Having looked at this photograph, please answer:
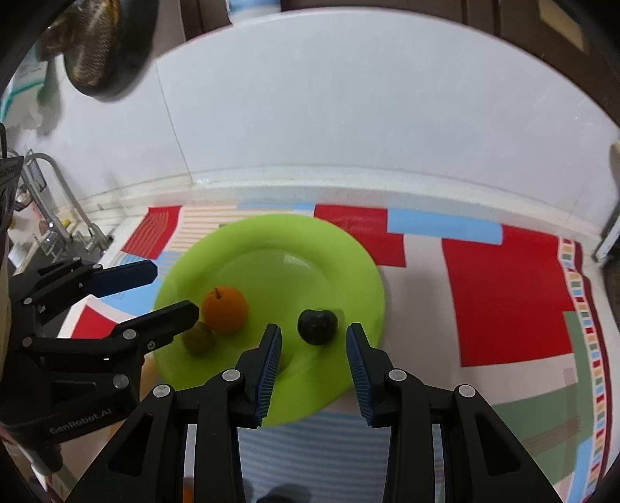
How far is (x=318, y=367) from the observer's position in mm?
164

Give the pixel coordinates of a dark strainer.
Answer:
(104, 50)

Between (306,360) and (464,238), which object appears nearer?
(306,360)

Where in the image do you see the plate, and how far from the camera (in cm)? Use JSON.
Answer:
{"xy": [286, 247], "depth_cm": 24.9}

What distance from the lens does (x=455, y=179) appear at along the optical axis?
0.764ft

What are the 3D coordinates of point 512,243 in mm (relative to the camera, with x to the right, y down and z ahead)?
(253, -29, 224)

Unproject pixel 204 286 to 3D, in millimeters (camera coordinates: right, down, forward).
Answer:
(-113, 21, 228)

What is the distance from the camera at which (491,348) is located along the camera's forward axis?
0.532 feet

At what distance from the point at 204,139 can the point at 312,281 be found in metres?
0.227

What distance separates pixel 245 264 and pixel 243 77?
206 mm

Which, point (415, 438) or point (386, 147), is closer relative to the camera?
point (415, 438)

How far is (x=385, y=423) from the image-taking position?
0.062 m

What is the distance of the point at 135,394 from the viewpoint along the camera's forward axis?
6.6 centimetres

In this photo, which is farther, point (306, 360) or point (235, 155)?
point (235, 155)

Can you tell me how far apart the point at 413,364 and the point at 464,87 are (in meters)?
0.264

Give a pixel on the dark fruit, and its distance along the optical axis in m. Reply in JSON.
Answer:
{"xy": [317, 325], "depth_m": 0.168}

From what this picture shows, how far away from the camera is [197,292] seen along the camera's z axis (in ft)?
0.731

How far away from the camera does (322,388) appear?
0.149m

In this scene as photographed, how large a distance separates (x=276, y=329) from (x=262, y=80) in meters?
0.238

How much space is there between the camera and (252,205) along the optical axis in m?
0.291

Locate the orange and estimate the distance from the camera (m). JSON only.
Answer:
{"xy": [226, 310], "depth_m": 0.174}

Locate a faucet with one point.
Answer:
(58, 217)
